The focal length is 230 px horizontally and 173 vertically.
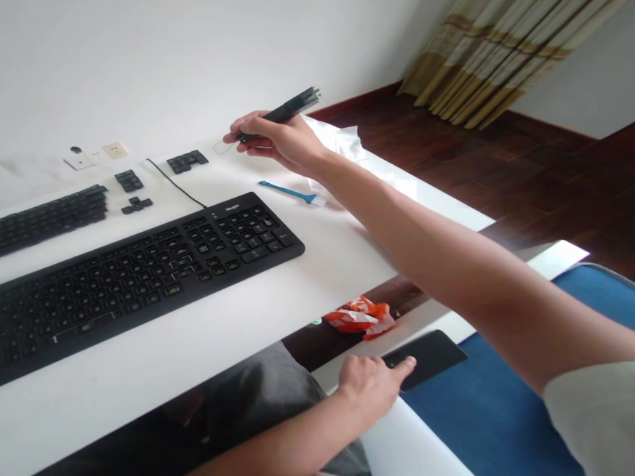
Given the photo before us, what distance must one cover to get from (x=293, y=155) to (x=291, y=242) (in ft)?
0.468

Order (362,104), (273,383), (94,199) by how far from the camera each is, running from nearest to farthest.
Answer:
(94,199), (273,383), (362,104)

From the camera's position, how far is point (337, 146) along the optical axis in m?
0.433

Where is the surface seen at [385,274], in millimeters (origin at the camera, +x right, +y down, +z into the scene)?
(75, 58, 312)

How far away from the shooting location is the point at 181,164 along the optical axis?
1.128 ft

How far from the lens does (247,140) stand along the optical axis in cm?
29.8

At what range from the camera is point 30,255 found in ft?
0.680

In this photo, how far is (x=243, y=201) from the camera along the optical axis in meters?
0.311

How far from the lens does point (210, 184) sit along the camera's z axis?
33.7cm

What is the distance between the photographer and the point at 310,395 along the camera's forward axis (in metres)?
0.381

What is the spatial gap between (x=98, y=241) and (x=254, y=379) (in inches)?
14.54

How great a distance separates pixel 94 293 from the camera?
8.09 inches

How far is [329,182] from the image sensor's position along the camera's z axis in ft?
1.005

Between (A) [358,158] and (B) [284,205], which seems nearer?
(B) [284,205]

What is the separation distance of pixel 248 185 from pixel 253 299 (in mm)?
234

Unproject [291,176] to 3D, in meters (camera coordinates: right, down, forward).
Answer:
(-0.046, -0.134, 0.376)

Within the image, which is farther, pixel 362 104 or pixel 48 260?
pixel 362 104

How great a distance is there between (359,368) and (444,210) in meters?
0.348

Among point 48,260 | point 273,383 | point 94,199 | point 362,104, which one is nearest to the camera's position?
point 48,260

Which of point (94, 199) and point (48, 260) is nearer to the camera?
point (48, 260)

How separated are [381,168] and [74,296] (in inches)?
19.71

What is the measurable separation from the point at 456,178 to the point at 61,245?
1.754 m

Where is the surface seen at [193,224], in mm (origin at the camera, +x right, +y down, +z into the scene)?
(-170, -25, 278)
